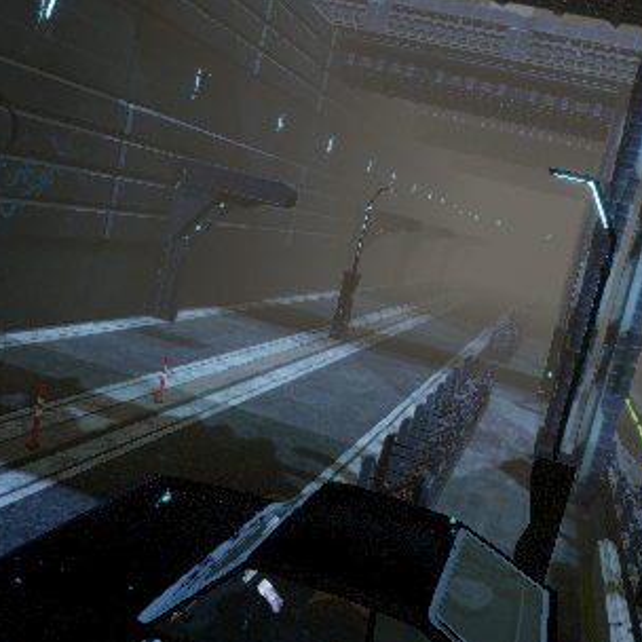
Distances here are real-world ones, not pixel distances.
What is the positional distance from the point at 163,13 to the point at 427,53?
13.0m

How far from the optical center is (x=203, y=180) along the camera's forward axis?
68.1 ft

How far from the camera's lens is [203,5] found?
782 inches

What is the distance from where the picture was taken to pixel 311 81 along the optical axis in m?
27.7

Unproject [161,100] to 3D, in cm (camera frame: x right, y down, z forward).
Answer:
(-429, -621, 1975)

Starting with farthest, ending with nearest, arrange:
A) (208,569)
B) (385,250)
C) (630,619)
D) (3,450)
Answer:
(385,250)
(3,450)
(630,619)
(208,569)

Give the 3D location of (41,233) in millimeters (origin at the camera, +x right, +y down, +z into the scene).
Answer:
(-6273, -2056, 16850)

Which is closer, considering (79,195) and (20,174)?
(20,174)

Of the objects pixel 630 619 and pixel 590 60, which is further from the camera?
pixel 590 60

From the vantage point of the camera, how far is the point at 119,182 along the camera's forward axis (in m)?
18.8

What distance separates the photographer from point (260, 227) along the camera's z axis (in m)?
27.4

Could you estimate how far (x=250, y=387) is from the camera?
1662 centimetres

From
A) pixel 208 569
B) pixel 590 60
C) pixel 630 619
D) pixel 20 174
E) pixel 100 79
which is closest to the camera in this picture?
pixel 208 569

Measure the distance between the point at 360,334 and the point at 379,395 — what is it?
8.36 metres

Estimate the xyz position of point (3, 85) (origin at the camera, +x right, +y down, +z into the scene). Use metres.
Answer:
(-6.23, -4.77, 14.73)

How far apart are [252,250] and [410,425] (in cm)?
1664

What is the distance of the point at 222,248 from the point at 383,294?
18049mm

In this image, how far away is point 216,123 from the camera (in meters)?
22.6

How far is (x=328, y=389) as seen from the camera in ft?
58.5

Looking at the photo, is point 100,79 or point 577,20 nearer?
point 100,79

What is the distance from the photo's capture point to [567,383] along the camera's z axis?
1290 centimetres

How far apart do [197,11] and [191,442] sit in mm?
13051

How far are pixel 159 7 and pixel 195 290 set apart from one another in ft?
30.8
